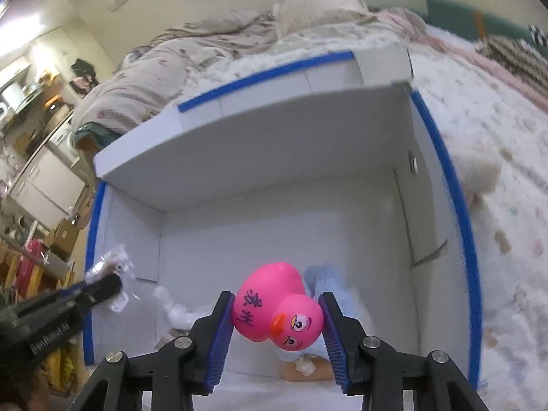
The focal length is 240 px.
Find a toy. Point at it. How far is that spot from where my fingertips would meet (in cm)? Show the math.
Where the fingertips would meet: pixel (280, 304), depth ≈ 12.9 cm
Toy: pixel (272, 305), depth ≈ 9.9 cm
Ahead = object depth - fingertip depth = 9.9 - 12.9 = -3.0 cm
Right of the fingertips ≈ -0.4 cm
Down from the fingertips ≈ -0.8 cm
Total distance = sqrt(ahead^2 + right^2 + down^2) = sqrt((-3.0)^2 + (-0.4)^2 + (-0.8)^2) = 3.1 cm
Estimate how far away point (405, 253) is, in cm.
20.6
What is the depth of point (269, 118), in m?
0.167
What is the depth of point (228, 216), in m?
0.283
